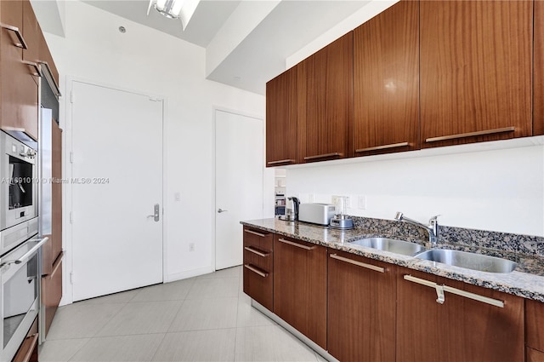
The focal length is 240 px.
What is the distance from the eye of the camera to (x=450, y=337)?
40.6 inches

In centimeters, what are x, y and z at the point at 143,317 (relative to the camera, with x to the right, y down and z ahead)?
(-120, 126, 226)

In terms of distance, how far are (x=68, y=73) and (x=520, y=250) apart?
3.89 m

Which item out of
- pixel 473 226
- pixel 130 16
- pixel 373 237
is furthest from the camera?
pixel 130 16

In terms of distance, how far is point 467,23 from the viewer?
4.01 feet

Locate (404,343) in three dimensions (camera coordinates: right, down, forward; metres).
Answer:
(0.64, 0.79, 1.18)

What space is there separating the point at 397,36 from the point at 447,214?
117 cm

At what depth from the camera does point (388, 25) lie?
61.6 inches

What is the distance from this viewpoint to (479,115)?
3.91 ft

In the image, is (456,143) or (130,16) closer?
(456,143)

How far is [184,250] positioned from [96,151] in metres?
1.55

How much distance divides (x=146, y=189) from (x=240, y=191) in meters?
1.31

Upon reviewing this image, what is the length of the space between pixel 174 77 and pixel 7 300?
2.78 meters

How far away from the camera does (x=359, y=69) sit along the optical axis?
174cm

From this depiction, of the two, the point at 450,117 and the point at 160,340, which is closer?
the point at 450,117

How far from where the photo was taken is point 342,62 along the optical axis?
73.1 inches

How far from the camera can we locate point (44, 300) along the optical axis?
170 centimetres

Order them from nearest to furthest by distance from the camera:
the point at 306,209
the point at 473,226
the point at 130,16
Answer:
the point at 473,226 < the point at 306,209 < the point at 130,16

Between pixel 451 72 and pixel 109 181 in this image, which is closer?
pixel 451 72

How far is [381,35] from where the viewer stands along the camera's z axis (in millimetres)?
1601

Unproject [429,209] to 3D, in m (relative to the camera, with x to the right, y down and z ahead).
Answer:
(1.07, 0.19, 1.65)

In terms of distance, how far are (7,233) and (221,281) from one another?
2.33 m

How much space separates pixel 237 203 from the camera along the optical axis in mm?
3697
